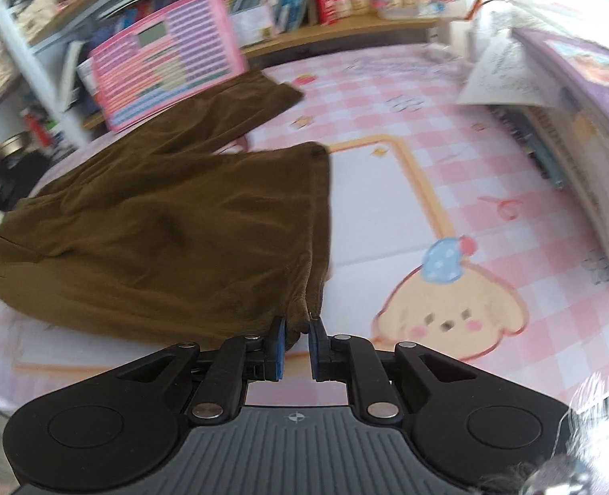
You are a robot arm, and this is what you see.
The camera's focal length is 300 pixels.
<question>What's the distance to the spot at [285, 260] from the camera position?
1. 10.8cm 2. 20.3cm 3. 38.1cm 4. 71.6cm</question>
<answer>2.</answer>
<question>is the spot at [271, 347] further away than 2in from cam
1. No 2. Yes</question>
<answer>2.</answer>
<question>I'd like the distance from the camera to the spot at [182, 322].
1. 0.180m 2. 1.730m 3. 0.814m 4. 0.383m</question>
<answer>1.</answer>
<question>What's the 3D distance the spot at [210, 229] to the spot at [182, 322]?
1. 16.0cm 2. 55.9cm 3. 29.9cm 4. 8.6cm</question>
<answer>4.</answer>
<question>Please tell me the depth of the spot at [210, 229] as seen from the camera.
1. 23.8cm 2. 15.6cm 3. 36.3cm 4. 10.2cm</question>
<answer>1.</answer>
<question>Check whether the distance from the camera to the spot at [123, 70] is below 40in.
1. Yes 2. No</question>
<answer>1.</answer>
